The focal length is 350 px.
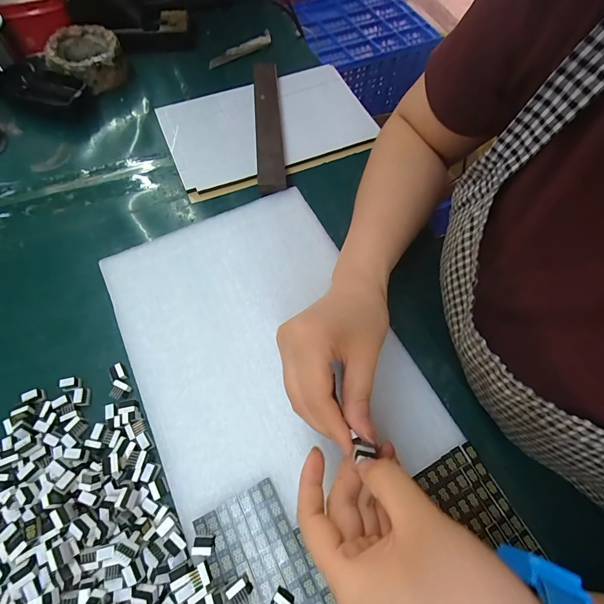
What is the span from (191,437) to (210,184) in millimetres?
257

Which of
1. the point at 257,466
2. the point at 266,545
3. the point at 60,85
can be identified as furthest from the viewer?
the point at 60,85

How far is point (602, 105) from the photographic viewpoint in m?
0.170

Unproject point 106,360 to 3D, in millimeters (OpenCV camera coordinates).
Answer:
(-169, 51, 300)

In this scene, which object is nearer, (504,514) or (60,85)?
(504,514)

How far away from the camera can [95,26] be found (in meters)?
0.427

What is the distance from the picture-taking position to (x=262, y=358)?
0.950 feet

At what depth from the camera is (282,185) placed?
0.371 meters

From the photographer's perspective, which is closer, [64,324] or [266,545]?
[266,545]

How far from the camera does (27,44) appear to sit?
443mm

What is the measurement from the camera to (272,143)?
392mm

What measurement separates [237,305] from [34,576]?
221mm

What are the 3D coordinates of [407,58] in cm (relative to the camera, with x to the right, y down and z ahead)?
(32.8, -75.8, 108.0)

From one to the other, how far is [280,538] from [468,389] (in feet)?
0.624

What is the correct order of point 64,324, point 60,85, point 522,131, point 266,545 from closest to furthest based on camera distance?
point 522,131
point 266,545
point 64,324
point 60,85

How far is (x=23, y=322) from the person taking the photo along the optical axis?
1.015 feet

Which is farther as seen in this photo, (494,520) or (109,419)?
(109,419)

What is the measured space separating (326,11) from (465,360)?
134.5 cm

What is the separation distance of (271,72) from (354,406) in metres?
0.428

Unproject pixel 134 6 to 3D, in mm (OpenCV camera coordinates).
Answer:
(-230, -407, 478)

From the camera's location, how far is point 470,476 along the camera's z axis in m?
0.249

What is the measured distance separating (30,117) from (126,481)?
42.4cm

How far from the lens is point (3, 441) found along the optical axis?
260mm
